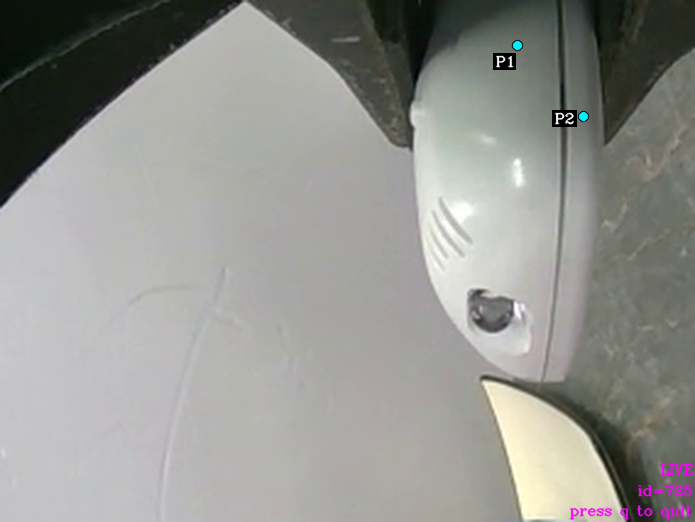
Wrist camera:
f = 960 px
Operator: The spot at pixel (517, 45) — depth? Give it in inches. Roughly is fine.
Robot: 4 inches
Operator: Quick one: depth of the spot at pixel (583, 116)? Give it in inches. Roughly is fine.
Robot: 4 inches
